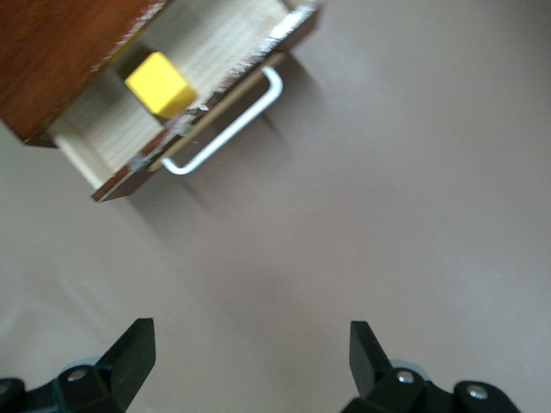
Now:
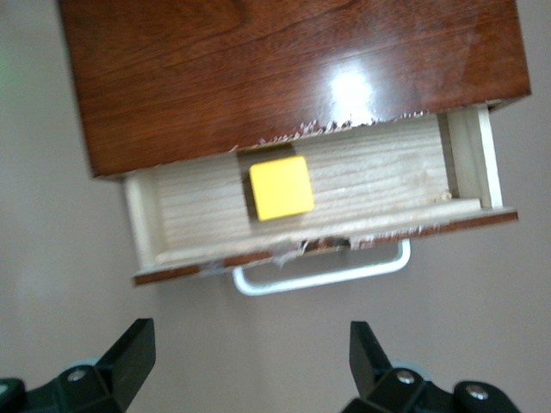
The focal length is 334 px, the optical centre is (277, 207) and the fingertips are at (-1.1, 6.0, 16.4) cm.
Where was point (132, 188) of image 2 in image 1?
[60, 143]
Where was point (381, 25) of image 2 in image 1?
out of view
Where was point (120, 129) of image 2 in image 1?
[19, 100]
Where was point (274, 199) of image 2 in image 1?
[155, 92]
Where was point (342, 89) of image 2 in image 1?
out of view
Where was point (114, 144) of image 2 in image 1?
[21, 112]
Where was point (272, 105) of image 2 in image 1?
[99, 22]
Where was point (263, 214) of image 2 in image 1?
[155, 108]
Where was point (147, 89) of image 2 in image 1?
[17, 63]
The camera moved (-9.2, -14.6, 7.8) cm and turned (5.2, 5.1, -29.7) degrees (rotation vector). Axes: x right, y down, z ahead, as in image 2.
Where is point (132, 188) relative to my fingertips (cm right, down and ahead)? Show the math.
Same point in image 1: (60, 143)
Lens distortion: small
Without the rotation = (60, 143) rotated by (-5.2, -5.1, 29.7) degrees = (79, 61)
Parallax in y = 61 - 188 = -127 px
Pixels from centre = 61 - 207 = -146 px
Depth = (focal length * move down - pixels from centre * move ahead) / parallax = (334 * (-14.6) - (-146) * 7.8) / (-127) = (-4876.4 - (-1138.8)) / (-127) = -3737.6 / (-127) = 29.4 cm
Right of the camera = (x - centre x) * depth / focal length = (132 - 277) * 29.4 / 334 = -12.8 cm
Down from the camera = (y - centre y) * depth / focal length = (188 - 207) * 29.4 / 334 = -1.7 cm
From the fingertips = (right, down, depth) - fingertips = (-12.8, -1.7, 29.4) - (-1.1, 6.0, 16.4) = (-11.7, -7.7, 13.0) cm
Between the fingers? no
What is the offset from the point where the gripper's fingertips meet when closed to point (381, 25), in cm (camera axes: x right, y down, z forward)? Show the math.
Same point in image 1: out of view, so can't triangulate
Estimated depth ~ 25.1 cm
Right of the camera ~ 7.9 cm
Down from the camera ~ -13.9 cm
From the fingertips = (right, down, depth) - fingertips = (7.9, -13.9, 25.1) - (-1.1, 6.0, 16.4) = (9.0, -19.9, 8.7) cm
Between the fingers? no
